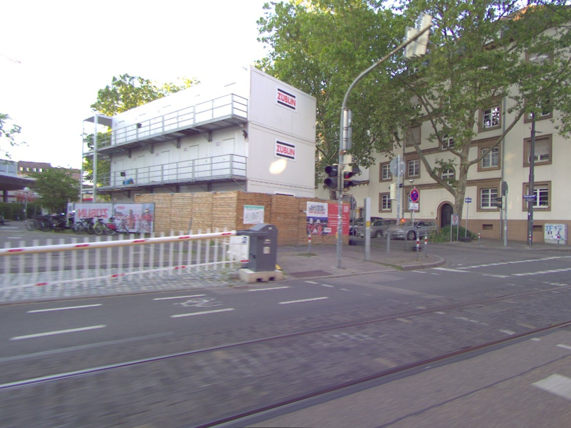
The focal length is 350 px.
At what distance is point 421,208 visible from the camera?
111 feet

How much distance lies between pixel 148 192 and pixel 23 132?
1918cm

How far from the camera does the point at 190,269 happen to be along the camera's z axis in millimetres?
9648

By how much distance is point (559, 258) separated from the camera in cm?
1496

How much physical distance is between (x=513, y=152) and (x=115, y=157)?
30.3 m

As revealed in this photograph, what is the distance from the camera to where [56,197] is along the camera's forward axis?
32.5 m

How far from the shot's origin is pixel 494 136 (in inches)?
1118

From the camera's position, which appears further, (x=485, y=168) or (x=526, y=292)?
(x=485, y=168)

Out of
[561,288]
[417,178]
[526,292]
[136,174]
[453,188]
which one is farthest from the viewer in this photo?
[417,178]

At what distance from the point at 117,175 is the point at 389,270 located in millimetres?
22378

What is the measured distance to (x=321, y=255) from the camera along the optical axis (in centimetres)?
1335

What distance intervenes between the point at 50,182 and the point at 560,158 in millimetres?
40719

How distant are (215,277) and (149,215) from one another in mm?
13695

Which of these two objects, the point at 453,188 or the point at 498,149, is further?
the point at 498,149

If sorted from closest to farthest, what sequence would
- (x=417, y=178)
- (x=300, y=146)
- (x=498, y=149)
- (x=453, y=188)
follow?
1. (x=300, y=146)
2. (x=453, y=188)
3. (x=498, y=149)
4. (x=417, y=178)

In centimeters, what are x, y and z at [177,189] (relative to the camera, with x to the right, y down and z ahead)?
(-664, -140, 2127)

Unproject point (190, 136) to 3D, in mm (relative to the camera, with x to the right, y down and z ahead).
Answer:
(-5642, -4428, 20621)

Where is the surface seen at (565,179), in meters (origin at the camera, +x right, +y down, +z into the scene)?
(18.93, -2.27, 24.35)

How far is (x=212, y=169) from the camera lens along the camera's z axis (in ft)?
63.5

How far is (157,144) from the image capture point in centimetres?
2278

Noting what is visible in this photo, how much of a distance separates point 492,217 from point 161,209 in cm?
2494

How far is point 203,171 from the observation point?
19841 mm

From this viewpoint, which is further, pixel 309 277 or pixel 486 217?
pixel 486 217
